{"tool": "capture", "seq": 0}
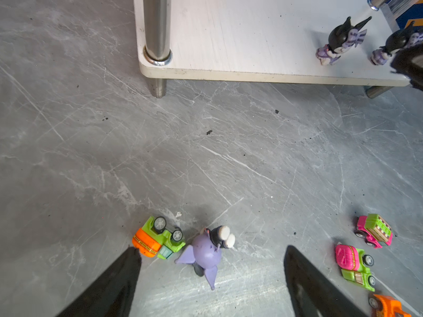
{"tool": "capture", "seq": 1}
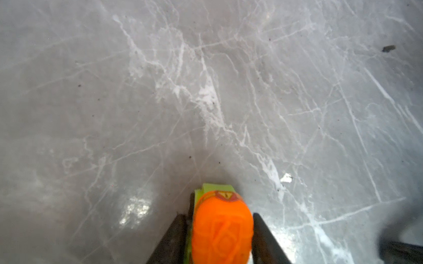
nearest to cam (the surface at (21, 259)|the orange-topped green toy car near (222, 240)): the orange-topped green toy car near (222, 240)
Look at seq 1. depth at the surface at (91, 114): 10 centimetres
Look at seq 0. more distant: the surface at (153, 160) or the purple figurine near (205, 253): the surface at (153, 160)
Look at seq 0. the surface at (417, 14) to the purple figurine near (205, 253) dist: 92 centimetres
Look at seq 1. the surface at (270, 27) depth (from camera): 11 centimetres
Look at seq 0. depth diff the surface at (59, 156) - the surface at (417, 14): -35 centimetres
